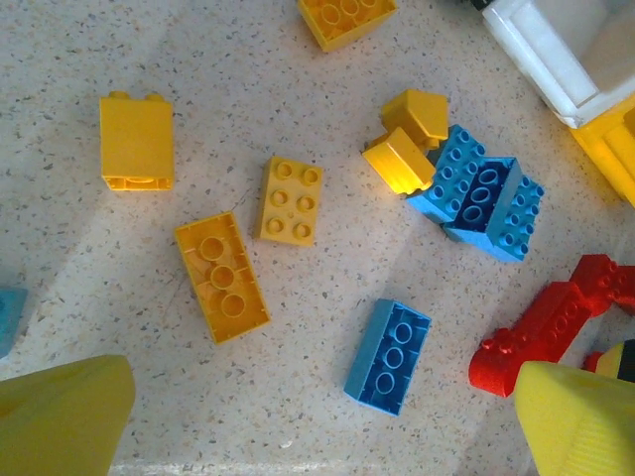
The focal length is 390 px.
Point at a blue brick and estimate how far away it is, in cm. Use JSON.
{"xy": [459, 154], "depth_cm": 26.6}
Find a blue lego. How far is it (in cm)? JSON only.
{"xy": [380, 376], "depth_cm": 23.6}
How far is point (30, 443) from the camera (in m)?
0.063
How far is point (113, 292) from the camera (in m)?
0.202
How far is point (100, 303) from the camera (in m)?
0.199
